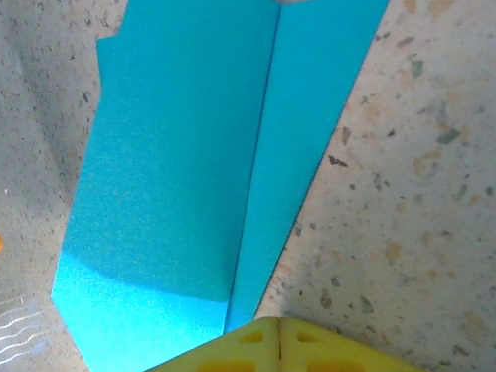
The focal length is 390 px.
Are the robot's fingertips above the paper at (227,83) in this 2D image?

No

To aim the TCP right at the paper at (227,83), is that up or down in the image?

Up

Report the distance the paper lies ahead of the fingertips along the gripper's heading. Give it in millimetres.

14 millimetres

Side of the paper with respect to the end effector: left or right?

Left

